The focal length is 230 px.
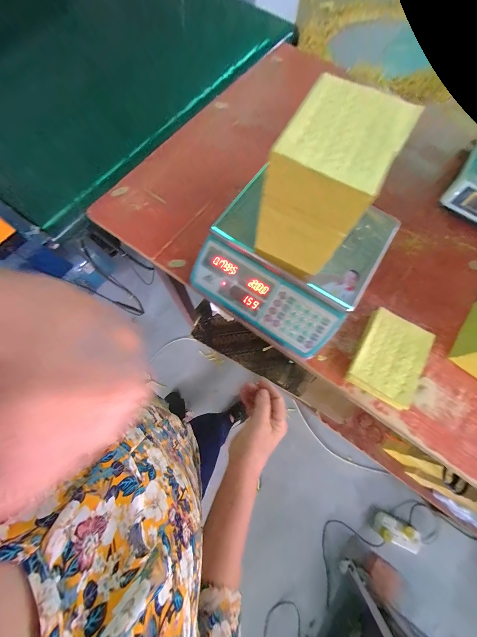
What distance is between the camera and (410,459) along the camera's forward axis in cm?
77.9

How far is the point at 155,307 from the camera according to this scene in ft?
4.32

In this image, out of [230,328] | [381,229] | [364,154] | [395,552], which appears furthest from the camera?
[395,552]

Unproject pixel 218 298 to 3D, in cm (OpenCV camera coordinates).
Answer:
(-4.0, -4.1, 46.9)

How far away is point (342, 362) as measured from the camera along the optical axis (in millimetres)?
456

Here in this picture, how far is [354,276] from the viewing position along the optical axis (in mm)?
403

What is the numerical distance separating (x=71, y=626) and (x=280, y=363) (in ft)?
2.97

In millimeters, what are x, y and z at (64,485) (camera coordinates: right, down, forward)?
(-118, 114, 156)

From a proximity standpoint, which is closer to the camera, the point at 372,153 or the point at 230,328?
the point at 372,153

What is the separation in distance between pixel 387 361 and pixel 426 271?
0.853 ft

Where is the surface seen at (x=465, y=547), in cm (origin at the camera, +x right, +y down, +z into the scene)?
(102.6, 103.6, 103.3)

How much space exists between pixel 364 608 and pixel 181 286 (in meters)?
1.51

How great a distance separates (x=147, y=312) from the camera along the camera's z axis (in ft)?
4.31

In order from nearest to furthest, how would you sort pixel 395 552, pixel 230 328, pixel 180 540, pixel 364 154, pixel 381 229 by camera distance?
pixel 180 540 < pixel 364 154 < pixel 381 229 < pixel 230 328 < pixel 395 552

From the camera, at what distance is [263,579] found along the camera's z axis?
3.455 ft

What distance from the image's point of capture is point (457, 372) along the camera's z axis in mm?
456

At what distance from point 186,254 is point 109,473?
1.456ft

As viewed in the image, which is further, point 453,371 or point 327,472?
point 327,472

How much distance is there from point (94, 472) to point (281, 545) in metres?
1.39

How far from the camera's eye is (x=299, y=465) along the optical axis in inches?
48.30

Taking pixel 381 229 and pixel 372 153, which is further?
pixel 381 229

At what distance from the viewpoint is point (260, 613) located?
39.28 inches

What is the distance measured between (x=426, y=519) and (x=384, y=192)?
155.7 centimetres
